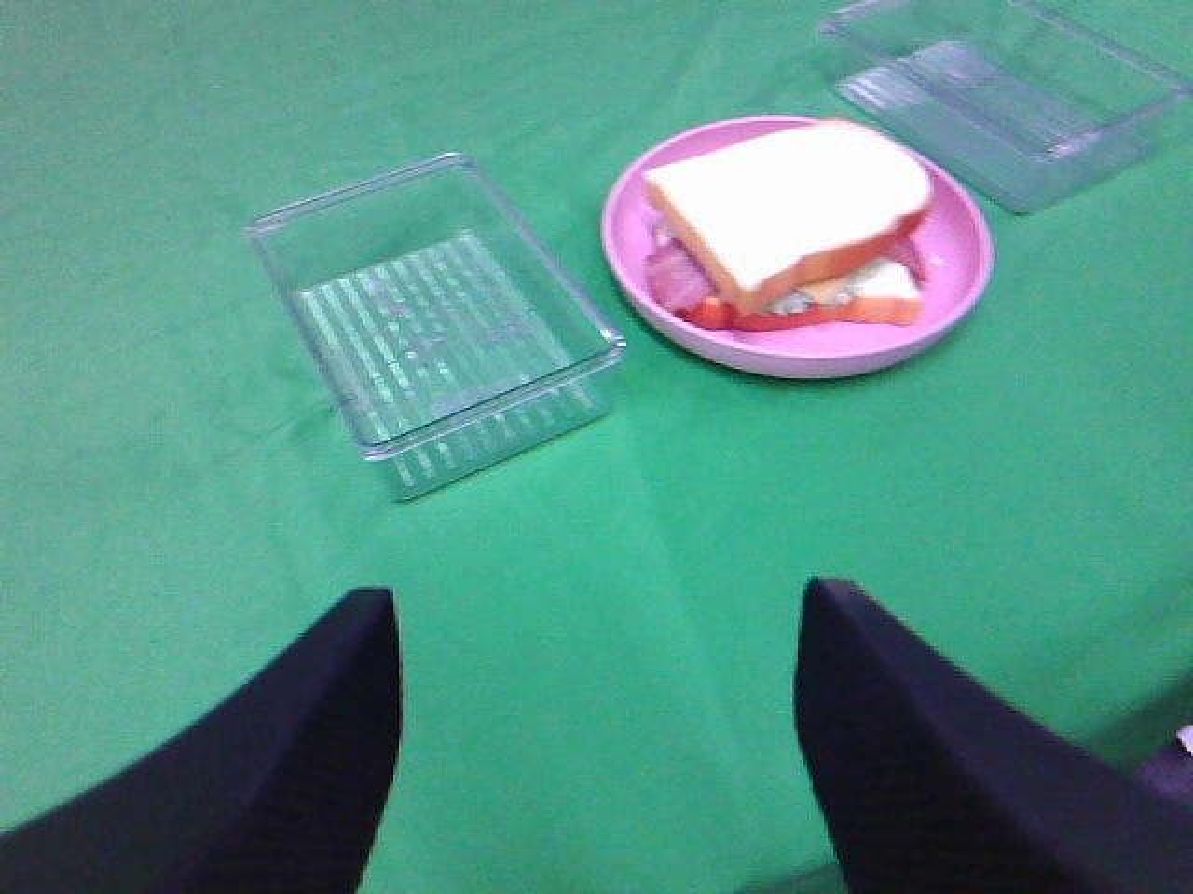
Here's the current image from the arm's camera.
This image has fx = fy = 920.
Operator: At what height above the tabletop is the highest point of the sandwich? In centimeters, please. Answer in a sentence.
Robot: It reaches 5.8 centimeters.
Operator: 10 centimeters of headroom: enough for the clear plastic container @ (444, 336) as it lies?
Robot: Yes
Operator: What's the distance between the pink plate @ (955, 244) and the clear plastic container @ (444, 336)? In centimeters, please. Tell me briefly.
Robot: Somewhere around 29.1 centimeters.
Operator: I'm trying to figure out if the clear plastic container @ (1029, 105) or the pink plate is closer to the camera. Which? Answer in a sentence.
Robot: The pink plate is nearer.
